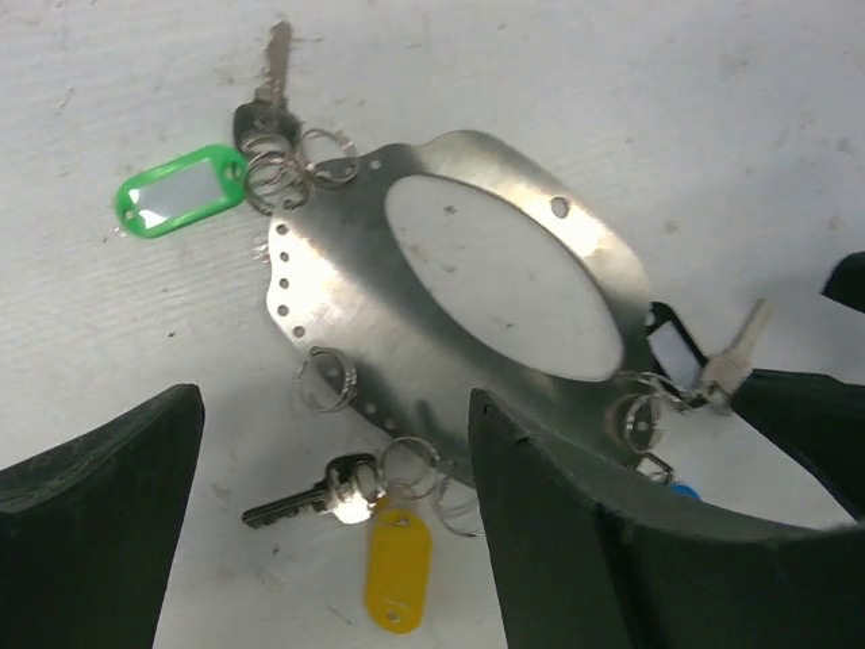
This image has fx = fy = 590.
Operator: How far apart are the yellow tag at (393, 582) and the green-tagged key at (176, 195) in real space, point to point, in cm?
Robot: Approximately 16 cm.
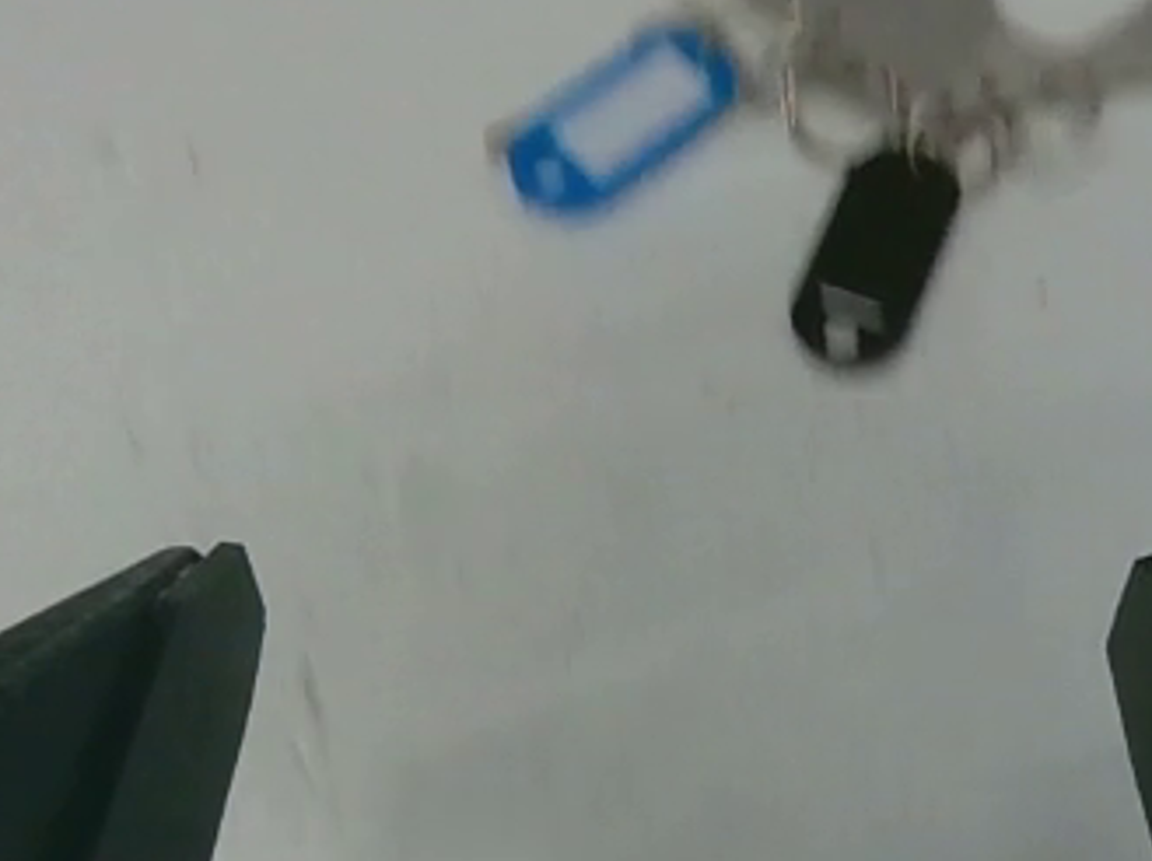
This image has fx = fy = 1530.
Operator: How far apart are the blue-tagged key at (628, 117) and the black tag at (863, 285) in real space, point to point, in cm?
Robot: Approximately 5 cm.
